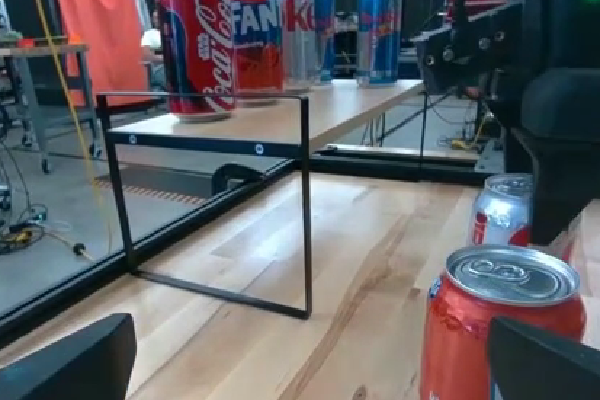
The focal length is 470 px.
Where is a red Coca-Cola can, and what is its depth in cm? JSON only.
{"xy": [196, 18], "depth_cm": 39.2}
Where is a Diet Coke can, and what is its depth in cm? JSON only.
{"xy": [500, 227], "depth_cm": 29.6}
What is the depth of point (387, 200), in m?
0.643
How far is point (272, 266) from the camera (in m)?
0.492
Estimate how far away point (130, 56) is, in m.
5.006
